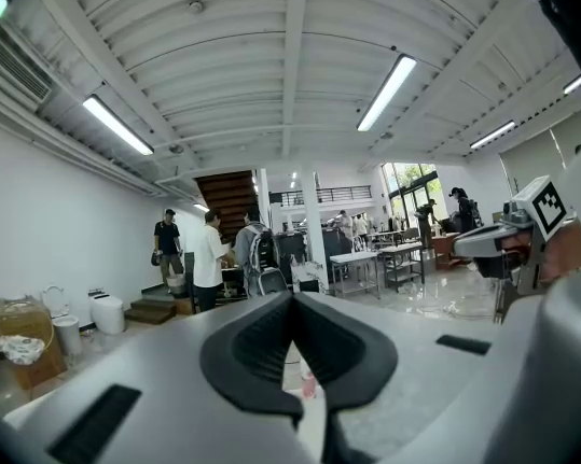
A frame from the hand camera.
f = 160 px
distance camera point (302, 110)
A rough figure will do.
186 cm
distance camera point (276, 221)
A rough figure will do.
417 cm
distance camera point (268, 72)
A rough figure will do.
122 cm
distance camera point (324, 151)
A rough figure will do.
292 cm
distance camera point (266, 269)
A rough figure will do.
174 cm
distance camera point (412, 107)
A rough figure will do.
164 cm
